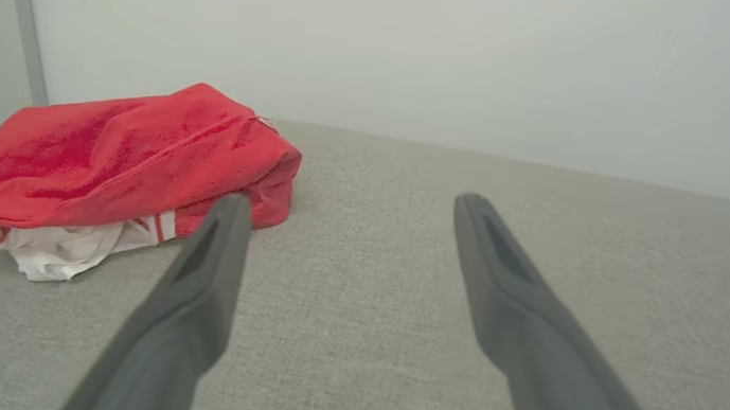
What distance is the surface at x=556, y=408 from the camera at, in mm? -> Its depth is about 64 millimeters.
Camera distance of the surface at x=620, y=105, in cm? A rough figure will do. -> It's roughly 64 centimeters from the lens.
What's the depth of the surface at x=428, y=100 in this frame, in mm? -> 693 millimeters or so.
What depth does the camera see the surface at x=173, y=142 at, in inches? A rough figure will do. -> It's roughly 13 inches from the lens.
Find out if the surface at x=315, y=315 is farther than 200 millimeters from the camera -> Yes.
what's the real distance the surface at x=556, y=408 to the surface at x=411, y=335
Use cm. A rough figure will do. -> My estimate is 23 centimeters.
